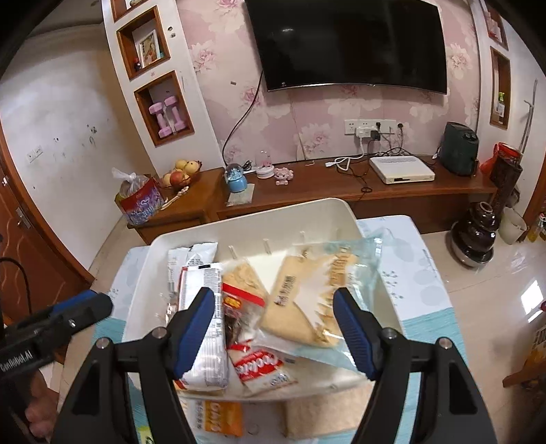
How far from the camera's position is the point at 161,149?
3.627 feet

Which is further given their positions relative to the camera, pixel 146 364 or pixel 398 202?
pixel 398 202

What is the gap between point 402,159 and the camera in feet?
3.379

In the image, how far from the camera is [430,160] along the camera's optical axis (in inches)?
42.00

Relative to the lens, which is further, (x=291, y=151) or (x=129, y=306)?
(x=291, y=151)

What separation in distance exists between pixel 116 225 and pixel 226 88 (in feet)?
6.049

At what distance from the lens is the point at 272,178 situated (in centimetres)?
116.9

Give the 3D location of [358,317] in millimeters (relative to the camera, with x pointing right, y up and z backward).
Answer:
(39, -43, -83)

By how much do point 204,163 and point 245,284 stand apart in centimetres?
105.8

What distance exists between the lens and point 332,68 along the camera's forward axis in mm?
832

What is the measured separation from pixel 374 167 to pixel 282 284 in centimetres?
104.0

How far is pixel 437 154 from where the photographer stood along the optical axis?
1070mm

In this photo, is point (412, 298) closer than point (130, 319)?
No

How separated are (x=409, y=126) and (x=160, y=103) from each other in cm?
149.5

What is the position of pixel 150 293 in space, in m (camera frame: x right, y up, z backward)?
(-0.188, -0.106, -0.270)

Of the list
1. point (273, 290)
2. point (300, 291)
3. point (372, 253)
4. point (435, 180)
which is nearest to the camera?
point (372, 253)

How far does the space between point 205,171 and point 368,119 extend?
100.8cm

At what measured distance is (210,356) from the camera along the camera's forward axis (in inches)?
7.34

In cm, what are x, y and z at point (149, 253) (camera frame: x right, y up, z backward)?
(-20.0, -4.8, -29.7)

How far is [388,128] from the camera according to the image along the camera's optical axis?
3.464 ft

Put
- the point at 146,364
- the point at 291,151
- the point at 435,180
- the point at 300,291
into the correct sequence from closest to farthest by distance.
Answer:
the point at 146,364 < the point at 300,291 < the point at 435,180 < the point at 291,151

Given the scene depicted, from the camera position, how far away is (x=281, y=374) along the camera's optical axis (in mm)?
200
